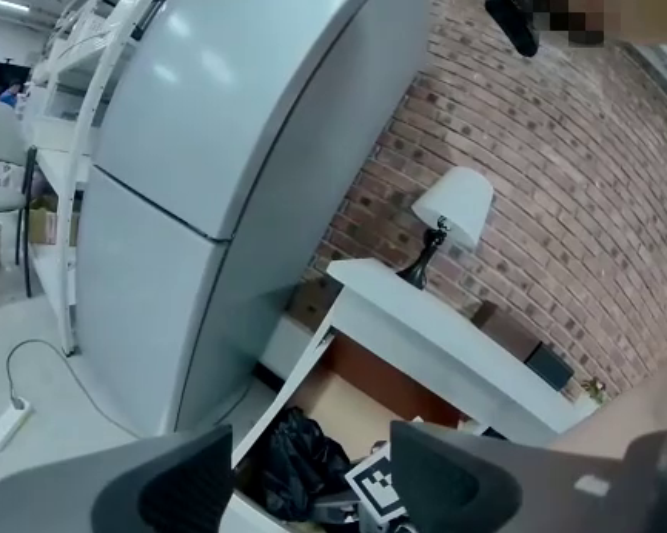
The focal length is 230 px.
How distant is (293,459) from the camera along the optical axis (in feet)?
0.722

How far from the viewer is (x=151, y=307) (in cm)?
36.9

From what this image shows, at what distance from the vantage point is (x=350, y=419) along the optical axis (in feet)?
1.204

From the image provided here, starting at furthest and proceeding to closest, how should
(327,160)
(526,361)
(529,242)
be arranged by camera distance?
(529,242), (526,361), (327,160)

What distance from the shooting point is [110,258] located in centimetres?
39.7

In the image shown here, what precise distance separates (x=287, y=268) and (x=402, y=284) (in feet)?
1.107

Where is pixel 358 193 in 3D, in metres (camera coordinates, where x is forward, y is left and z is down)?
(0.874, -0.092, -0.274)

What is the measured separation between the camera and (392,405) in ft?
1.344

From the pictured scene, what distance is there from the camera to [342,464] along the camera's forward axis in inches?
8.57

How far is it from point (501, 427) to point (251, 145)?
55.9cm

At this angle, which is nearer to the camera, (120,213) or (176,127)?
(176,127)

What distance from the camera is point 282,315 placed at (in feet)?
3.051

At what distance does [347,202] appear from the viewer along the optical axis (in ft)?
2.907

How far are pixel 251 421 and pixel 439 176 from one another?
1.188 meters

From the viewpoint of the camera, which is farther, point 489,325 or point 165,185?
point 489,325

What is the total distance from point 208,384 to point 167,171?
54.4cm

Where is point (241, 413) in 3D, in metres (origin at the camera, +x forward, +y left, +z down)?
(0.786, 0.382, 0.594)

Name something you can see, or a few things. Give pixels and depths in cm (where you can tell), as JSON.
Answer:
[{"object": "umbrella", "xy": [290, 462], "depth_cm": 21.5}, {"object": "refrigerator", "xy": [247, 154], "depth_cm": 29.6}, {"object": "brick wall", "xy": [603, 184]}]
